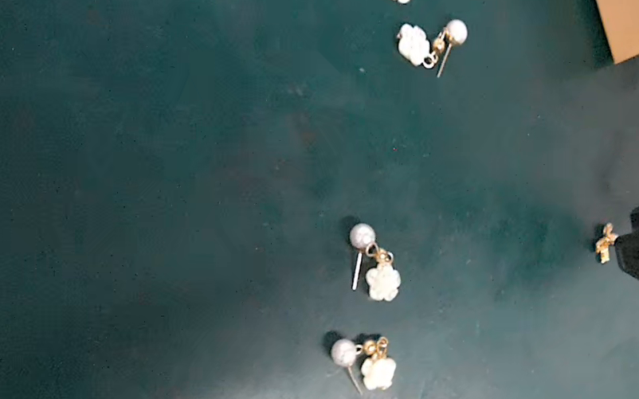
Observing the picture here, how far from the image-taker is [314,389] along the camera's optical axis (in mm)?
162

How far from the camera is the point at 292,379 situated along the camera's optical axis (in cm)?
16.0

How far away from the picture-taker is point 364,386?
166 millimetres

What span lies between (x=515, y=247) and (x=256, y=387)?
103 mm

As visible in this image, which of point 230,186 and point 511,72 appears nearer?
point 230,186

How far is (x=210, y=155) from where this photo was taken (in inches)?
6.33

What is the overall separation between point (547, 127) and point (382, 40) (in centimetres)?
7.3

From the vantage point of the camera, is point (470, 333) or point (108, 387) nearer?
point (108, 387)

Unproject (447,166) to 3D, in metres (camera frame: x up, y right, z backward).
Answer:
(0.011, 0.045, -0.185)

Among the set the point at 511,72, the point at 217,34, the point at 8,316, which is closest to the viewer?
the point at 8,316

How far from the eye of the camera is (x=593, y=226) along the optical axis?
8.09 inches

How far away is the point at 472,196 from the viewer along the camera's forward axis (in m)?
0.187

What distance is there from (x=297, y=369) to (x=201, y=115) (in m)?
0.071

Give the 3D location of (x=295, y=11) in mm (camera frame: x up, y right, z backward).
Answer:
(50, -4, -174)

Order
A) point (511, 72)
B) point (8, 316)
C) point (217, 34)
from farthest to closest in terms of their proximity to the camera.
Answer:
point (511, 72) > point (217, 34) > point (8, 316)

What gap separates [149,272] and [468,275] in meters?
0.099

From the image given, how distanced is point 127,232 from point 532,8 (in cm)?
16.0

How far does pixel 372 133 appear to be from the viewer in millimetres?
177

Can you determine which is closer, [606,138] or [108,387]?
[108,387]

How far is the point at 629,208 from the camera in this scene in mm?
214

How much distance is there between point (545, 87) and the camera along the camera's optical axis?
20.4 cm

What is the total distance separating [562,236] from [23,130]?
0.171 metres

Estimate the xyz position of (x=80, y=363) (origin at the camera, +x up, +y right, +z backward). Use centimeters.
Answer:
(-3.8, -5.5, -14.5)
